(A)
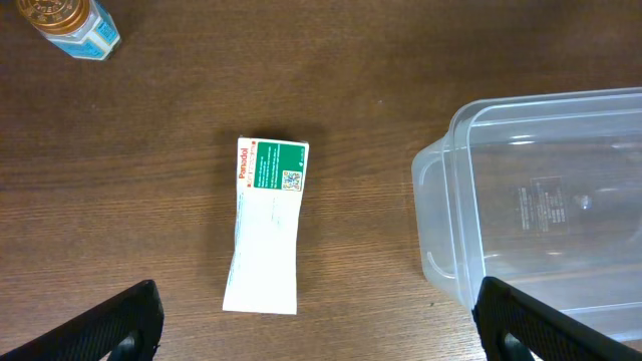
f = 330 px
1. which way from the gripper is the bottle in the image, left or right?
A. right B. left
B. left
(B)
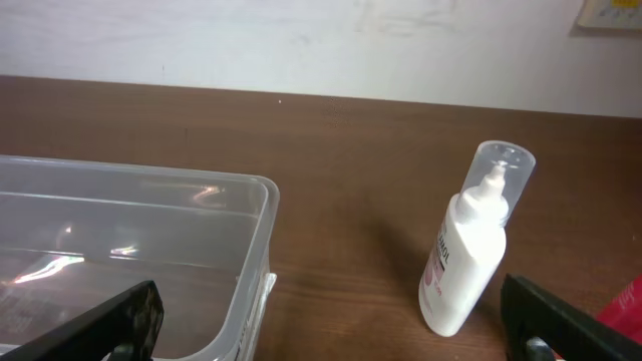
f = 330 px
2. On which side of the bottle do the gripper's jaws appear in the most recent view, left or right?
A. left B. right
A. left
